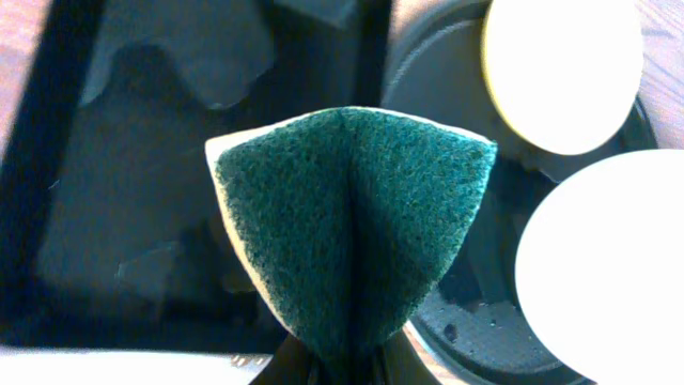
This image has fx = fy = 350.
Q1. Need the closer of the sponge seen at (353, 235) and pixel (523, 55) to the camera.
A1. sponge seen at (353, 235)

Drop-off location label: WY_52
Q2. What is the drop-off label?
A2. WY_52

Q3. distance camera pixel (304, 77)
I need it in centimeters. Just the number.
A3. 25.5

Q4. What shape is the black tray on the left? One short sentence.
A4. It is rectangular.

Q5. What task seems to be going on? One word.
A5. Cleaning

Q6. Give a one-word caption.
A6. Scrubbing

